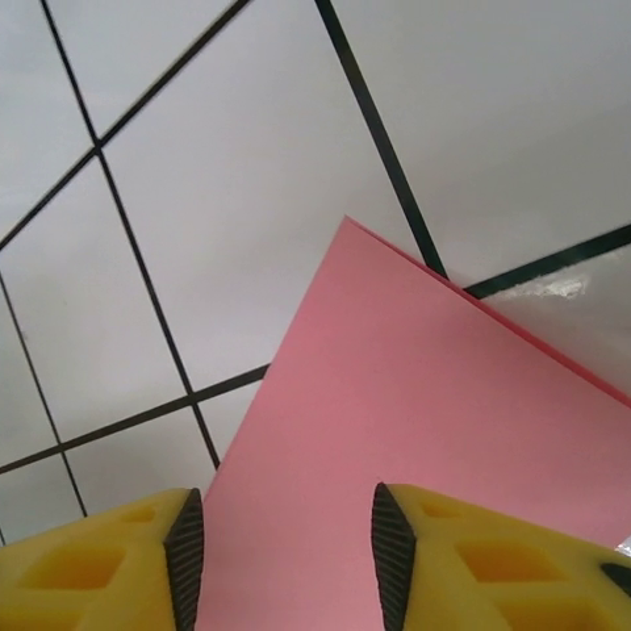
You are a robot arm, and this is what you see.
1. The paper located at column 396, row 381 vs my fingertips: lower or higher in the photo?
The paper located at column 396, row 381 is higher in the photo.
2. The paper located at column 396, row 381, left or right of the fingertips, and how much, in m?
For the fingers to line up with the paper located at column 396, row 381, the hand should shift 0.030m to the right.
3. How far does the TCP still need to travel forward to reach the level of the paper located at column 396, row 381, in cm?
Depth-wise, along the approach, the paper located at column 396, row 381 lies in front of the fingers by 4.9cm.
